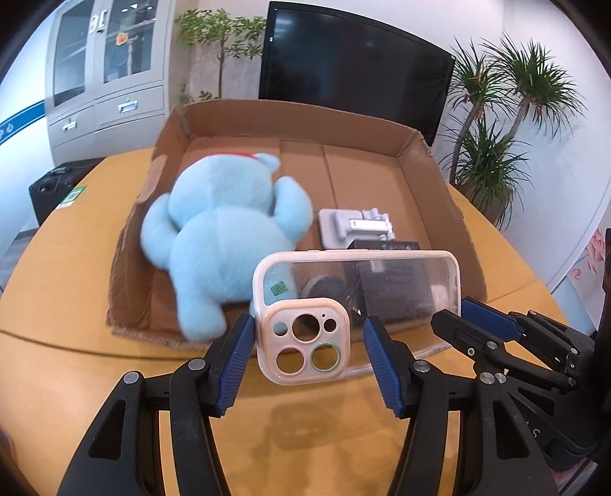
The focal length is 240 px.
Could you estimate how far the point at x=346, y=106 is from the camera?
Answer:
Approximately 105.1 cm.
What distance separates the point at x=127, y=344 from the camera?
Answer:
I'd say 20.6 cm.
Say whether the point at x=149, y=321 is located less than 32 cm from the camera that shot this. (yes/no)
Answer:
Yes.
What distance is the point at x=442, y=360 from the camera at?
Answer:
Close to 24.9 cm.
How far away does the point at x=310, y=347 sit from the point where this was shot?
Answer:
Estimated at 10.9 cm.
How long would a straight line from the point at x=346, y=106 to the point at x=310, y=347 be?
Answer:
Roughly 128.1 cm in a straight line.
